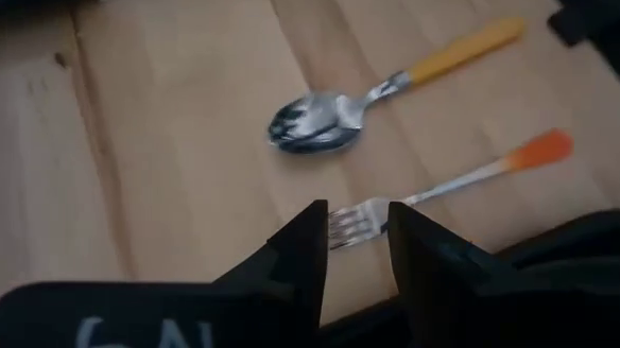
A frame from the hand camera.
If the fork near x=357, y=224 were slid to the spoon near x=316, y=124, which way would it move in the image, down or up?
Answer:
Up.
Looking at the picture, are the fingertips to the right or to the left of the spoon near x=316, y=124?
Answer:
Right.
